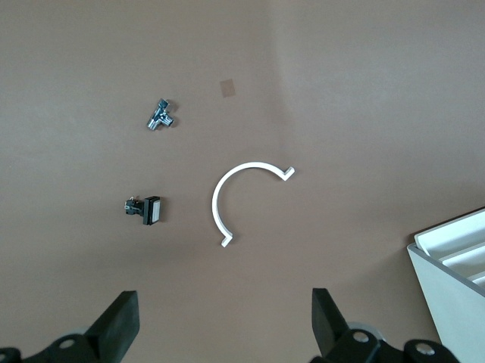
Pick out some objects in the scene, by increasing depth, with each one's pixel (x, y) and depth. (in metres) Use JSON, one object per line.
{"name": "white storage box", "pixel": [448, 259], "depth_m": 0.496}
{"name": "black electrical connector", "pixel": [149, 208], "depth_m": 0.536}
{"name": "white curved plastic part", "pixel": [284, 175], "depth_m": 0.544}

